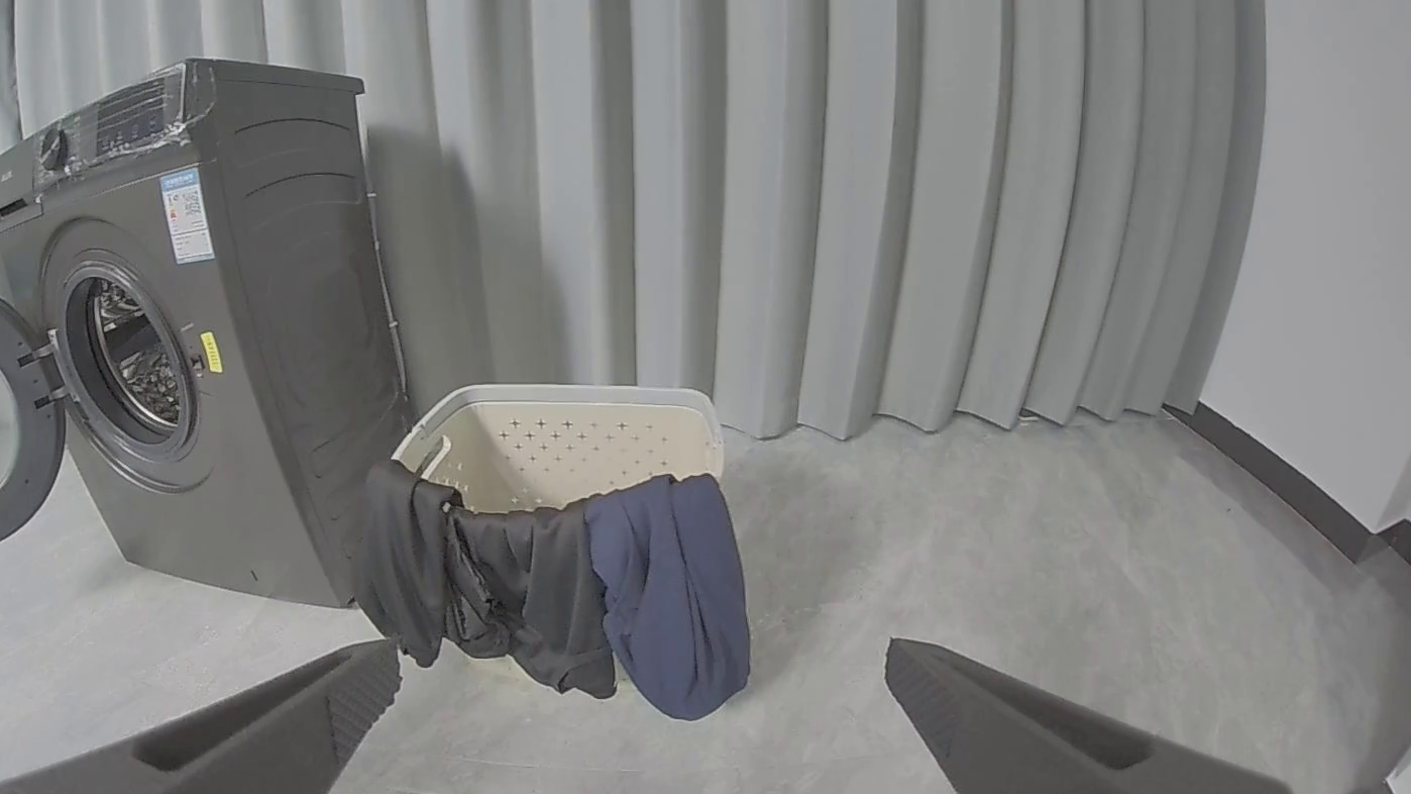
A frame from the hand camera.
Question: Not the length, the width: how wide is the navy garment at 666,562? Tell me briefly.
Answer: Best guess: 14.5 cm.

